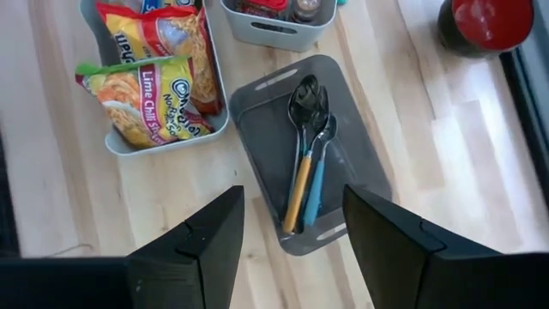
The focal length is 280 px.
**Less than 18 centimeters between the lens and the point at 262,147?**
no

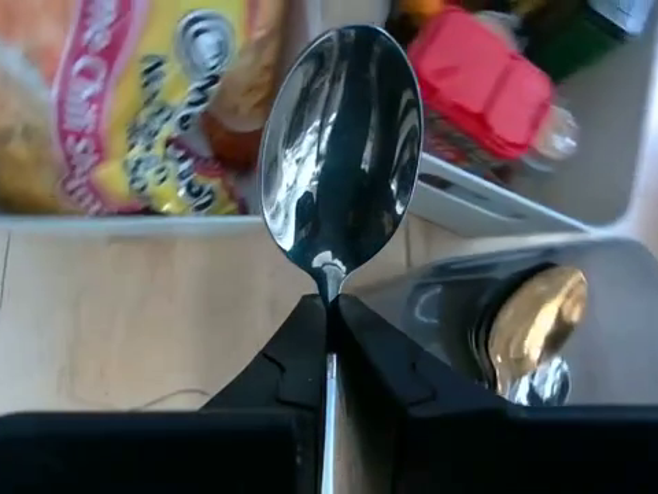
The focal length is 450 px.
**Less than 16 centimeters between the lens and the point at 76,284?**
no

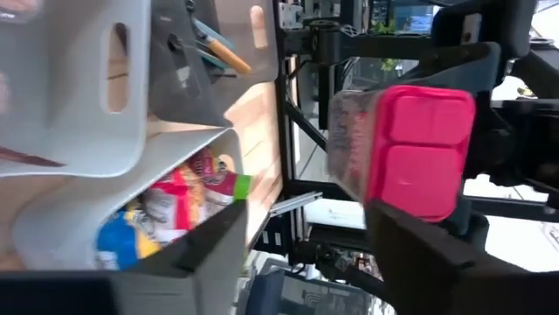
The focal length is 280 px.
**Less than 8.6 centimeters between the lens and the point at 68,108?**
no

